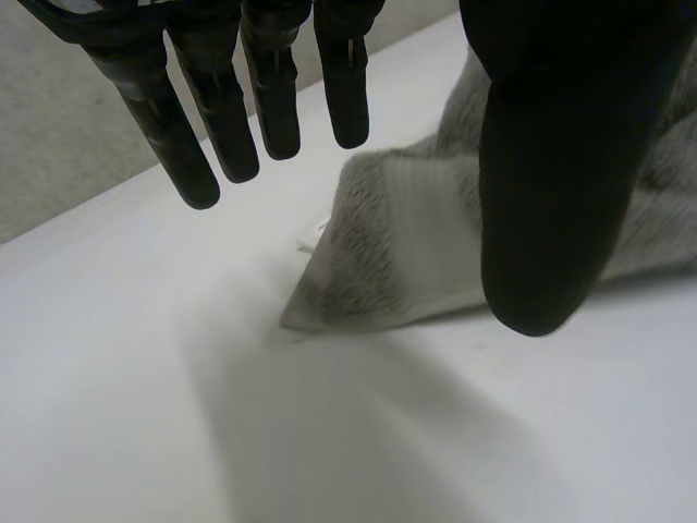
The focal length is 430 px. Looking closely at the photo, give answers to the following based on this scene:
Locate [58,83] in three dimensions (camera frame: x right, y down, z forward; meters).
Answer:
(-0.356, -0.222, 0.518)

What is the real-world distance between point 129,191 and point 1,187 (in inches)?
5.79

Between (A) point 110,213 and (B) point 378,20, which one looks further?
(B) point 378,20

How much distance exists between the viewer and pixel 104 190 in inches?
22.87

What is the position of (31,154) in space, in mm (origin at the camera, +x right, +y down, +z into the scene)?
(-398, -139, 529)

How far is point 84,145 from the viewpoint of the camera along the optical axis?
1.816ft

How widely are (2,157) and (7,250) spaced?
11.3cm

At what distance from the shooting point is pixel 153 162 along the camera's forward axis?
59.9cm

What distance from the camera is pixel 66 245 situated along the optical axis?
0.474 metres

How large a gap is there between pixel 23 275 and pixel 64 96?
23.5 cm

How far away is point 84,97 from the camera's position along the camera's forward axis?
21.08 inches

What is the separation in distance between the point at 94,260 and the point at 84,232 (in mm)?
96

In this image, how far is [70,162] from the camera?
552 mm

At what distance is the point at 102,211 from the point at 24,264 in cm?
10.3

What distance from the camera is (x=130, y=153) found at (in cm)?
58.4

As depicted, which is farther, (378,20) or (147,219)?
(378,20)

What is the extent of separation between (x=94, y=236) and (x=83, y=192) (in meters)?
0.143

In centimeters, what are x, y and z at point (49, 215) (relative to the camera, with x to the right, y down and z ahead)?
(-39.7, -6.6, 56.1)

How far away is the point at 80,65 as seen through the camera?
521 millimetres

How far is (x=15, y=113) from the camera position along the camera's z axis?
508mm
